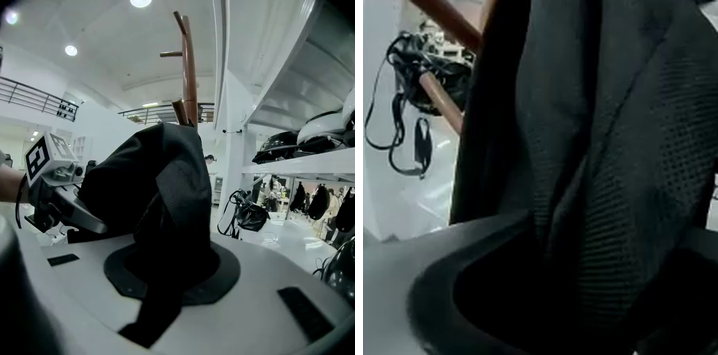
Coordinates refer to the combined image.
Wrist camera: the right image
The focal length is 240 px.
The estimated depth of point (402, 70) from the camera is 68cm.
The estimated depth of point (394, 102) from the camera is 81cm.
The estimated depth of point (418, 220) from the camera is 118cm.
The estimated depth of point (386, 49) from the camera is 70cm.
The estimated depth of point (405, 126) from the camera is 87cm.
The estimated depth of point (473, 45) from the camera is 16cm.
